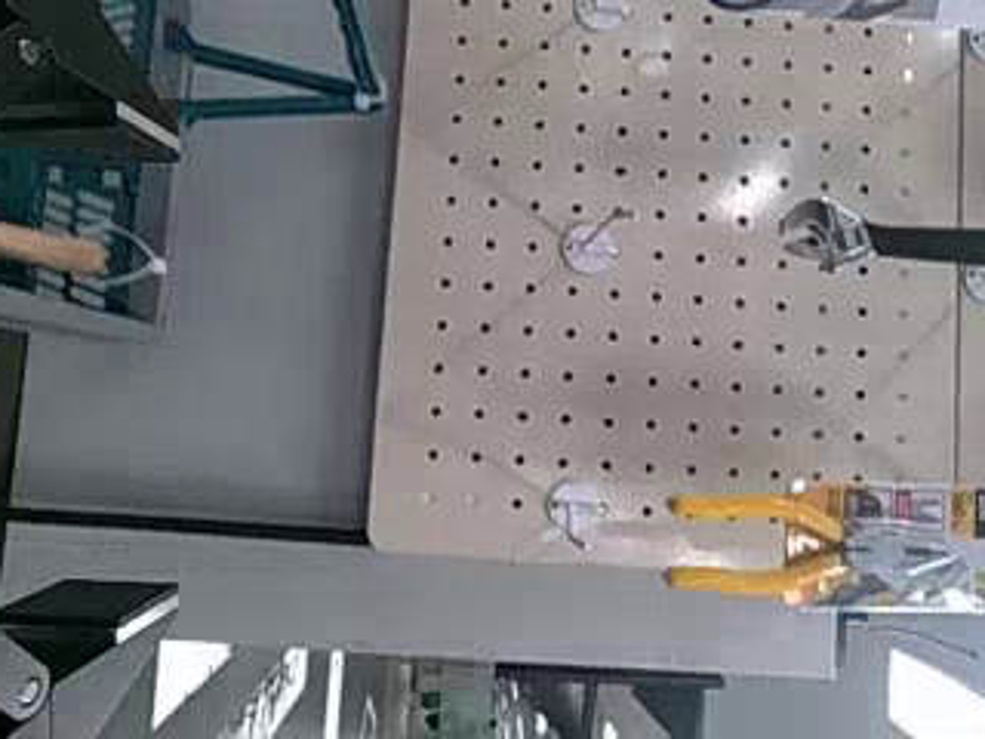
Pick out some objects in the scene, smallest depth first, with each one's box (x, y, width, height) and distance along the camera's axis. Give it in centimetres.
- yellow-handled pliers: [668, 496, 182, 101]; 35.5 cm
- white pegboard hook: [542, 480, 71, 71]; 44.3 cm
- beige pegboard: [369, 0, 591, 567]; 45.5 cm
- white pegboard hook: [560, 206, 74, 68]; 45.5 cm

